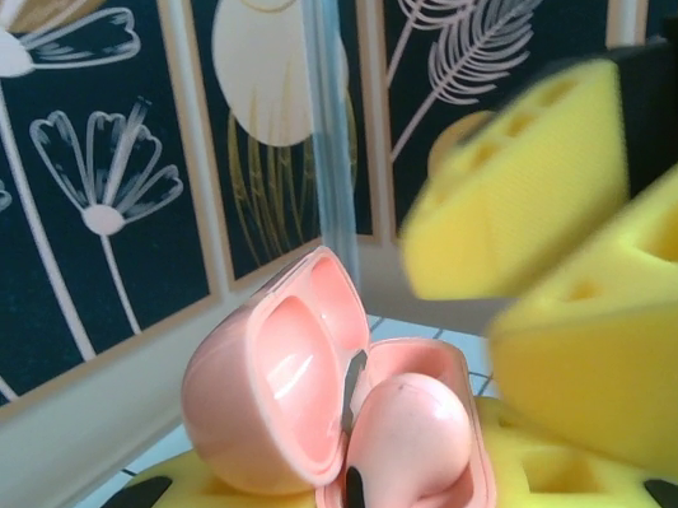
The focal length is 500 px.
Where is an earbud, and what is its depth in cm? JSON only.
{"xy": [411, 437], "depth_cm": 5.9}
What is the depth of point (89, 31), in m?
0.47
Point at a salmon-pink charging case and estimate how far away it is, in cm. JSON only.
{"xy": [267, 396], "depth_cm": 5.6}
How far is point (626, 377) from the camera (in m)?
0.06
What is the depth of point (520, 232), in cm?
11.0
